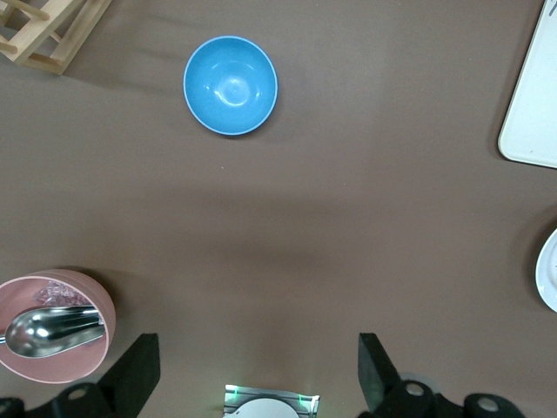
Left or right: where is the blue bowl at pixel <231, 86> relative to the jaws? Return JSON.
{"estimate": "left"}
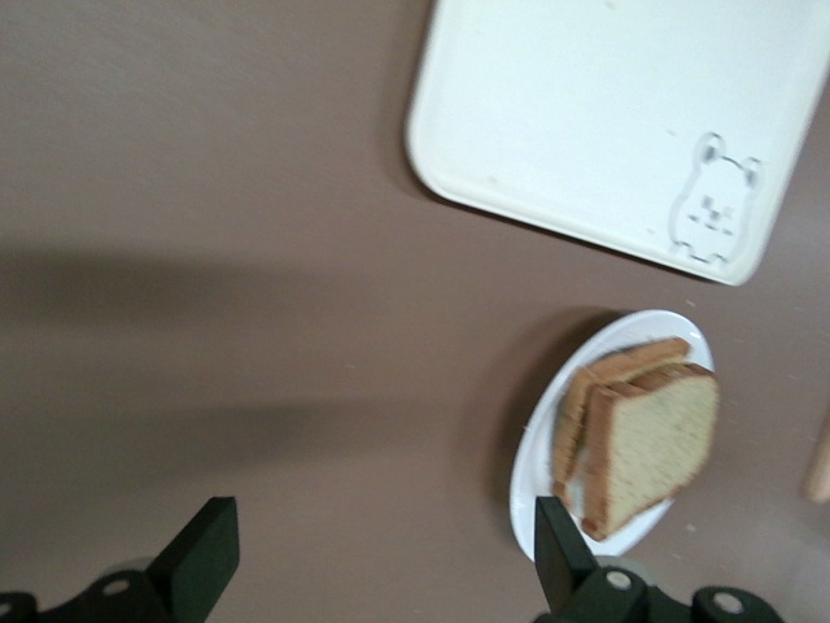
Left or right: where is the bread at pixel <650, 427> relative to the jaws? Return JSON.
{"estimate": "right"}
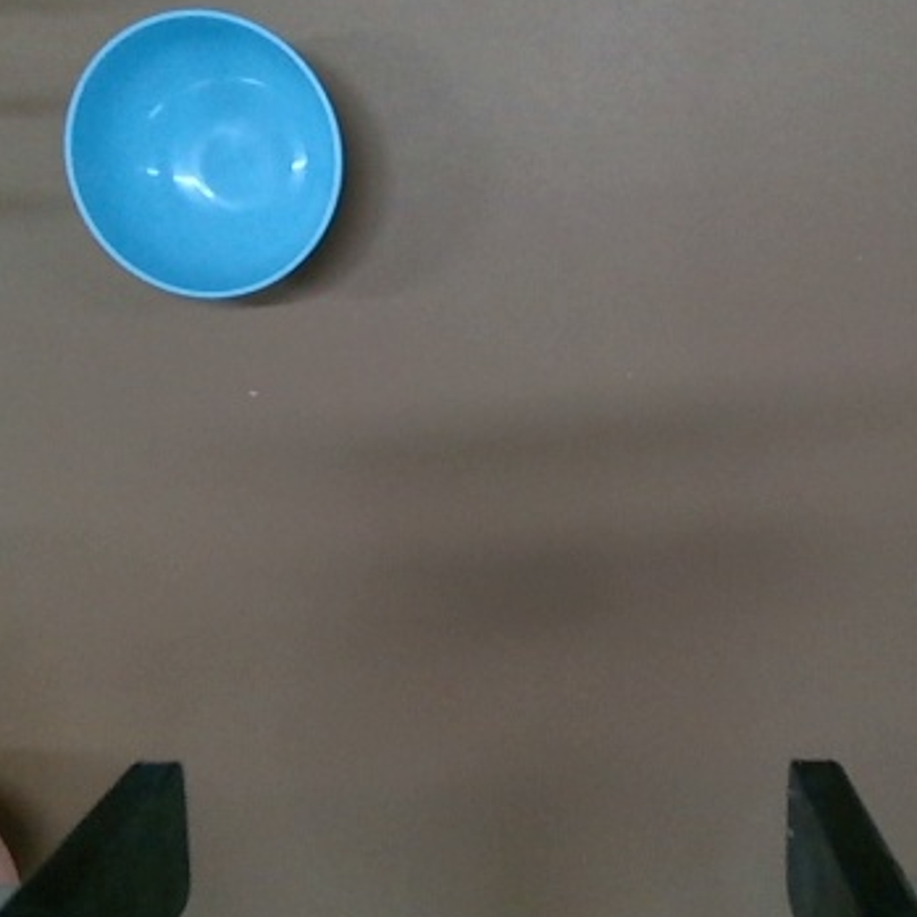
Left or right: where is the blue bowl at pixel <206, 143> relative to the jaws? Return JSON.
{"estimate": "left"}
